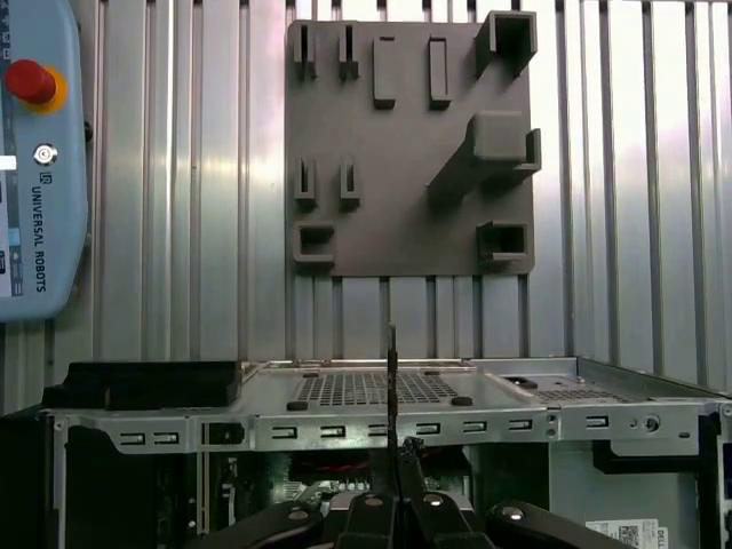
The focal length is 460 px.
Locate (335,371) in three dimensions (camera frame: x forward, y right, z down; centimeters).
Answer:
(33.6, -2.1, 6.7)

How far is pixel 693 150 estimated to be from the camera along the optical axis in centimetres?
39.4

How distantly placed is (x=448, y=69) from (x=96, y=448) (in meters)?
0.367

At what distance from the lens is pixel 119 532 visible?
0.283m

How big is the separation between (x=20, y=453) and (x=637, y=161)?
1.550 feet

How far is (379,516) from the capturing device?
0.106 meters

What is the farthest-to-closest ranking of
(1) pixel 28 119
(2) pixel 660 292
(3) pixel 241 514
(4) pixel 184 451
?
(2) pixel 660 292 > (1) pixel 28 119 > (3) pixel 241 514 > (4) pixel 184 451

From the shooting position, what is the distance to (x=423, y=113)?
1.244 ft

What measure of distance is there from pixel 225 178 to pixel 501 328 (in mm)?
263

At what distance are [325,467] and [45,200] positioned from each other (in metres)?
0.290

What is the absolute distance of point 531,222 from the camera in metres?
0.379

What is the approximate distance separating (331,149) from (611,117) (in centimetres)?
24.6

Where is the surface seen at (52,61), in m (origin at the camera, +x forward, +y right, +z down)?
(0.338, -0.236, -0.166)

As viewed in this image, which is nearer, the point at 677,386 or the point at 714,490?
the point at 714,490

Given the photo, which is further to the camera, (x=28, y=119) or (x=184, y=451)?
(x=28, y=119)

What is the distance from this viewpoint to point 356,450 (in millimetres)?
219

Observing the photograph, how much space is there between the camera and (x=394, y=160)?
0.378m

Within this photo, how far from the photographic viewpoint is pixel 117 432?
203 mm

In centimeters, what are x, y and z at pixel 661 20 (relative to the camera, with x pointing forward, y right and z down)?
(39.8, 26.4, -23.2)

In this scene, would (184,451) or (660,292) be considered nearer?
(184,451)

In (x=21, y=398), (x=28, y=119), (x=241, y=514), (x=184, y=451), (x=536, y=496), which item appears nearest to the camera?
(x=184, y=451)

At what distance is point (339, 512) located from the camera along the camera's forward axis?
112 mm

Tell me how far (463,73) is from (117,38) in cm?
29.4
